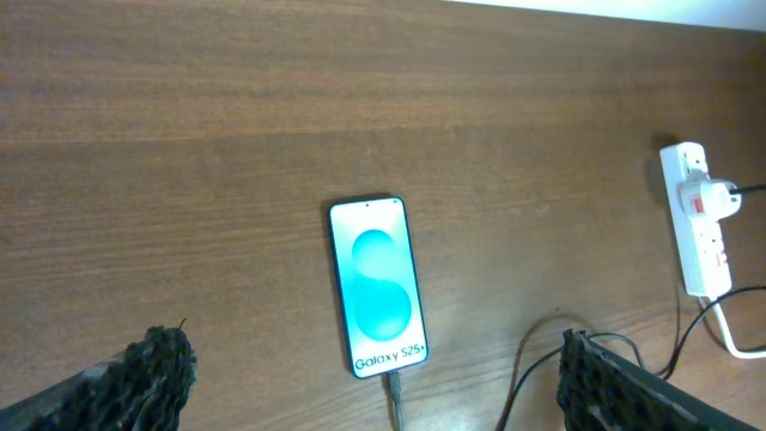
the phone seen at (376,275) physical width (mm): 72
